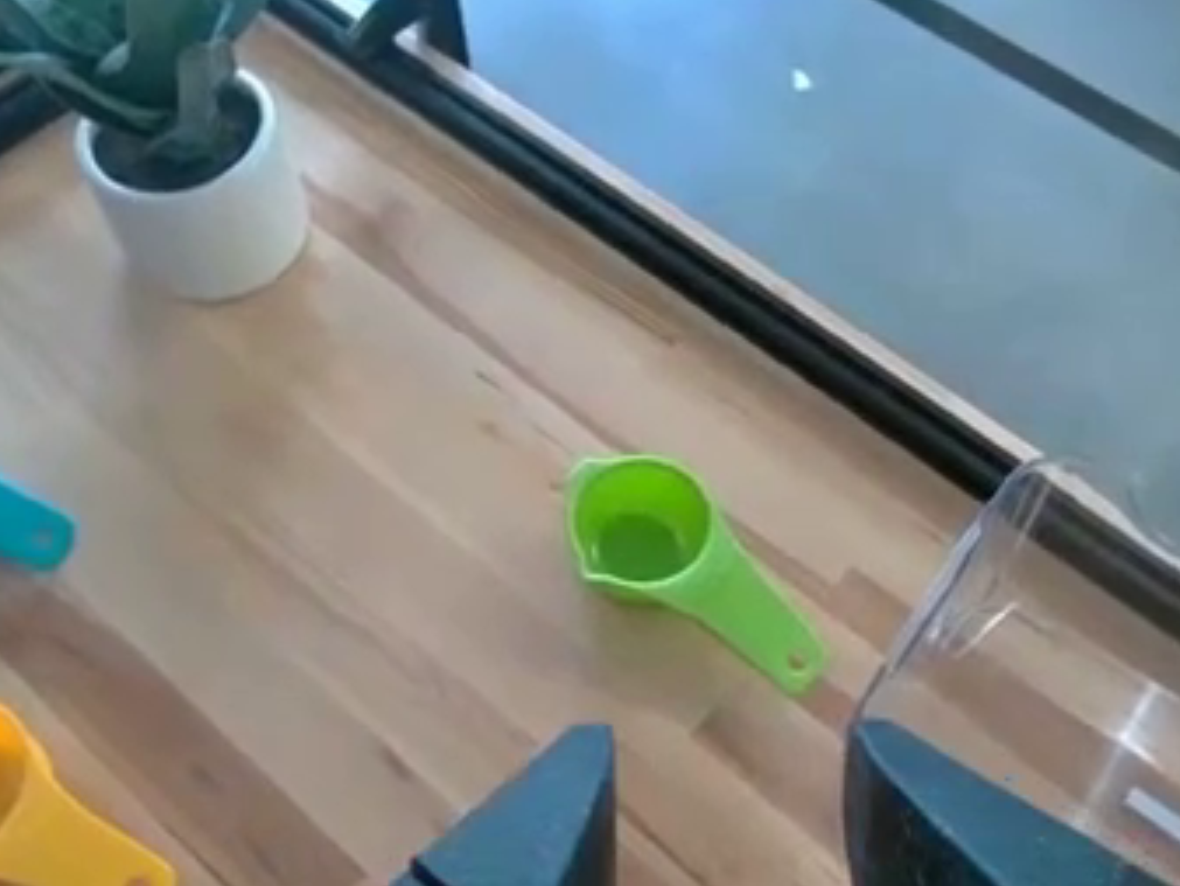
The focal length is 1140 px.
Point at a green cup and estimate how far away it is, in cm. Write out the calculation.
Position in the image: (663, 555)
Edges: (570, 489), (803, 617)
Apparent size = √((803 - 570)² + (617 - 489)²) = 266 px
Actual size ≈ 11.9 cm
Depth = focal length × actual size / apparent size = 1140 × 11.9 / 266 = 51.0 cm
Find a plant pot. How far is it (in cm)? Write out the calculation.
Position in the image: (211, 239)
Edges: (109, 224), (292, 166)
Apparent size = √((292 - 109)² + (224 - 166)²) = 192 px
Actual size ≈ 9.5 cm
Depth = focal length × actual size / apparent size = 1140 × 9.5 / 192 = 56.4 cm
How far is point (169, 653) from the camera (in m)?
0.515
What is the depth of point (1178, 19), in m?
1.951
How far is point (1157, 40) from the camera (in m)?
1.928
